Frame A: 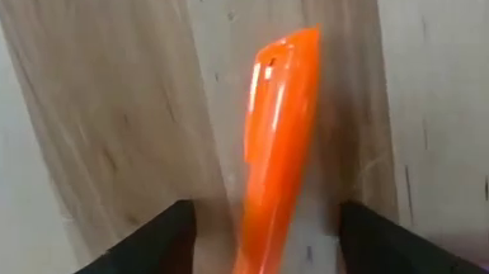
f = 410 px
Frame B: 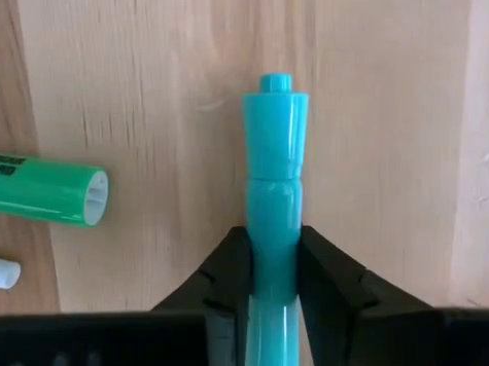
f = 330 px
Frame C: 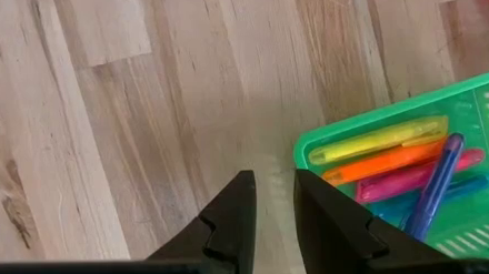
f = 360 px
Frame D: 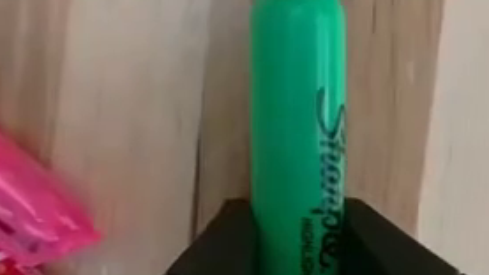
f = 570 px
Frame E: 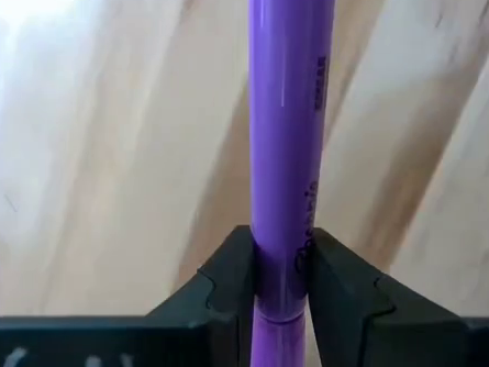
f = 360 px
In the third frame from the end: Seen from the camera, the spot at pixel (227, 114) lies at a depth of 211 millimetres.
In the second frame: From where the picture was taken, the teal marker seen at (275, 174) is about 84 millimetres away.
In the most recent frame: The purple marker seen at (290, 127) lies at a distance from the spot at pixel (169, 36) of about 116 millimetres.
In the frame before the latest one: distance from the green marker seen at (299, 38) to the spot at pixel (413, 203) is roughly 37 millimetres
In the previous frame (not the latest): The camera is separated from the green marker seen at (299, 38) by 83 millimetres.
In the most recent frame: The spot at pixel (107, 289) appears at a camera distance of 180 millimetres.
